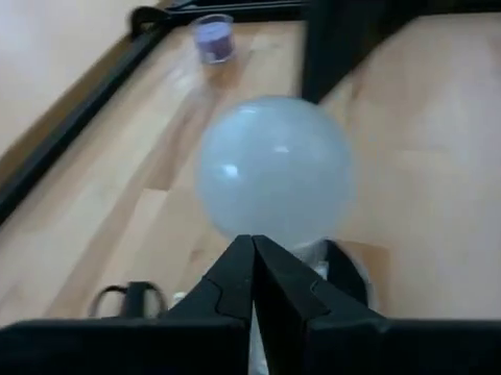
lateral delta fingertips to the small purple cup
1.8 centimetres left
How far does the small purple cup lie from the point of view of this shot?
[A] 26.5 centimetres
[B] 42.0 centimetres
B
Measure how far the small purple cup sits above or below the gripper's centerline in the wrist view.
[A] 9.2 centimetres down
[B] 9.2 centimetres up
B
